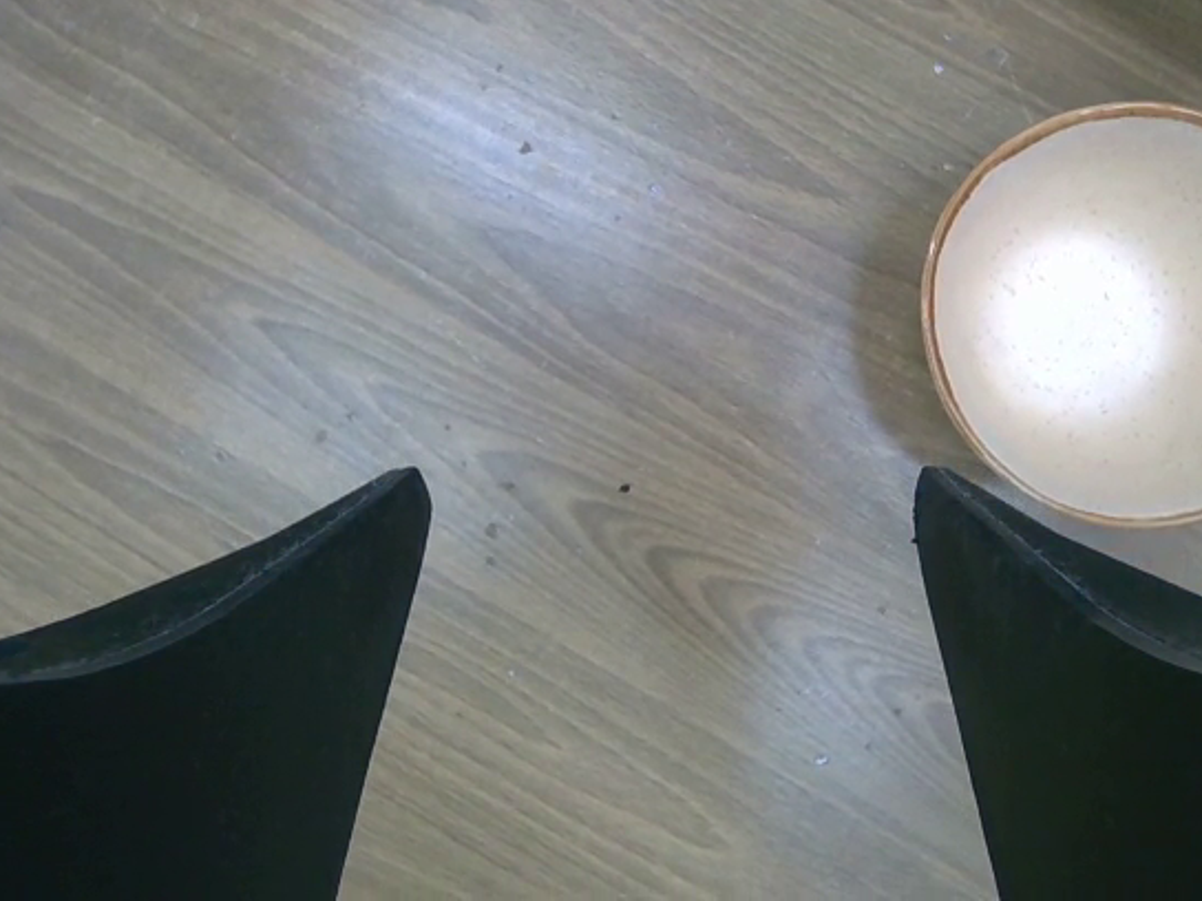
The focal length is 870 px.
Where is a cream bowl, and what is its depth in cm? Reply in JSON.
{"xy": [1139, 314], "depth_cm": 27.7}
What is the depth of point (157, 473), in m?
0.300
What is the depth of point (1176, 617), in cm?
8.1
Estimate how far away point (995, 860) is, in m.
0.110
